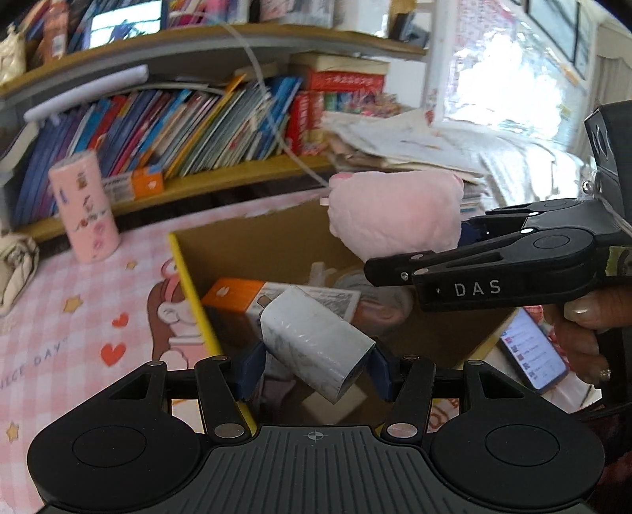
(1) Can you tell how far pixel (202, 136) is from the camera?
Solution: About 49.9 centimeters.
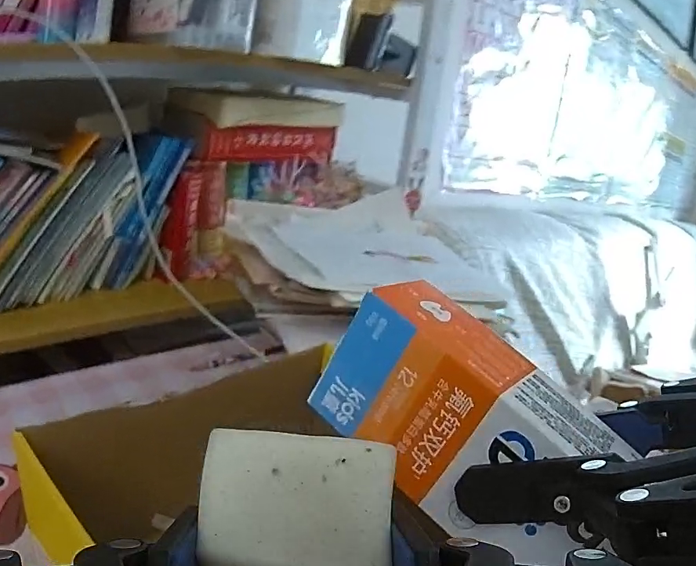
(2) Can you tell how far pixel (612, 44) is from the camera?
Solution: About 171.0 centimeters.
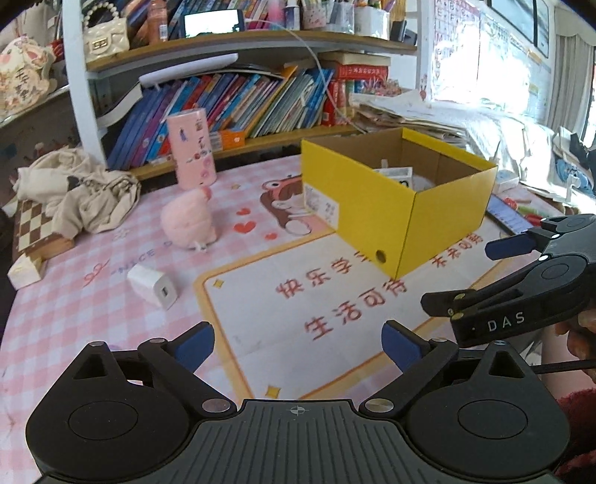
(3) Can you tell how far pixel (456, 318) is from the camera?
Solution: About 13.1 centimeters.
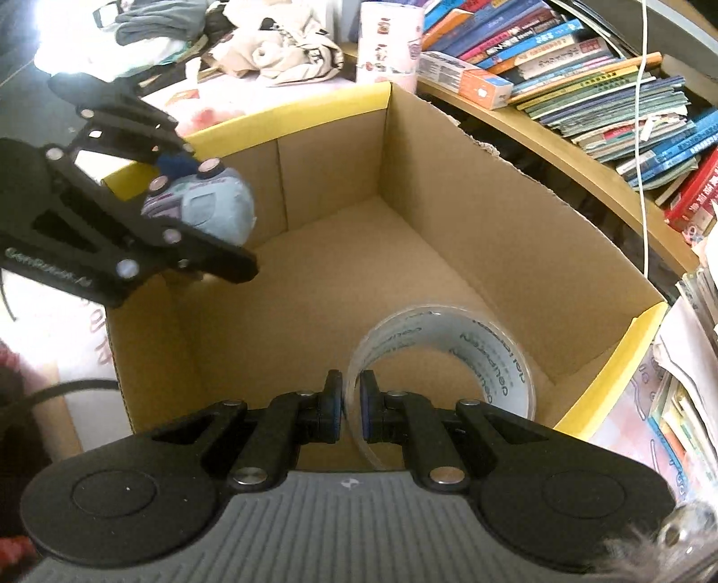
(4) Can you tell how far pixel (511, 54) is from the camera?
Solution: About 33.7 centimeters.
